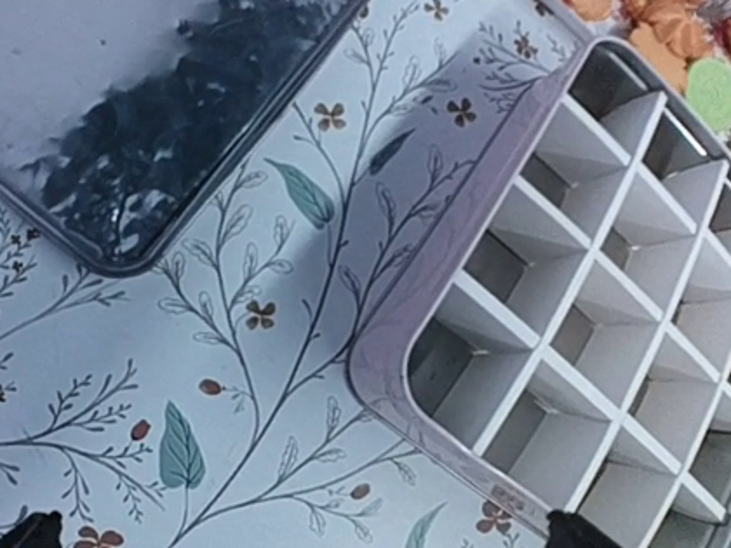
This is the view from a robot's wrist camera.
How far does the point at x=159, y=383 lie from the point of view of this shot? Tell me briefly. -> Around 0.21 m.
Could you check which is nearer to the camera, the point at x=482, y=61 or the point at x=630, y=430? Answer in a sentence. -> That's the point at x=630, y=430.
Give me the range from the camera to the point at x=477, y=143. Answer in a sentence. -> That's 0.26 m.
Give me the range from the camera to the point at x=181, y=270. Tell me briefly. -> Estimated at 0.21 m.
Next, the distance between the point at x=482, y=61 and the point at x=630, y=430. Tell me briefly. -> Around 0.18 m, point to point.
Report the point-to-point distance between the point at x=693, y=239 and the point at x=159, y=383. Tell me briefly. -> 0.22 m or so.
What depth does the camera see the point at x=693, y=239 at? Tell me briefly. -> Roughly 0.23 m from the viewpoint.
Tell me if the point at x=383, y=120 is beyond 0.1 m from the camera. Reply YES or NO. -> YES
